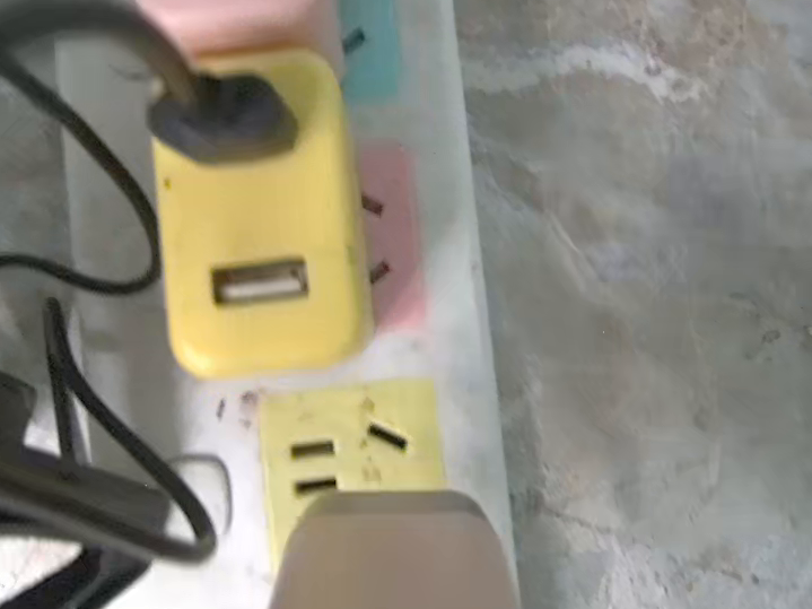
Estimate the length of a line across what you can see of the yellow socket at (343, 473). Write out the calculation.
Actual size ≈ 3.4 cm
Opposite edges: (263, 484), (443, 461)
Size in pixels = √((443 − 263)² + (484 − 461)²) = 181 px
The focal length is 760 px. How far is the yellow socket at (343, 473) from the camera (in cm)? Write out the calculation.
Distance from the camera = focal length × actual size ÷ size in pixels = 760 × 3.4 ÷ 181 = 14.3 cm
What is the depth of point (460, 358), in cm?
14.7
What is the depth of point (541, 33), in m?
0.182
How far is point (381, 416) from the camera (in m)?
0.145
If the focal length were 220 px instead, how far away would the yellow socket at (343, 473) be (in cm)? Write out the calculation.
Distance from the camera = focal length × actual size ÷ size in pixels = 220 × 3.4 ÷ 181 = 4.1 cm
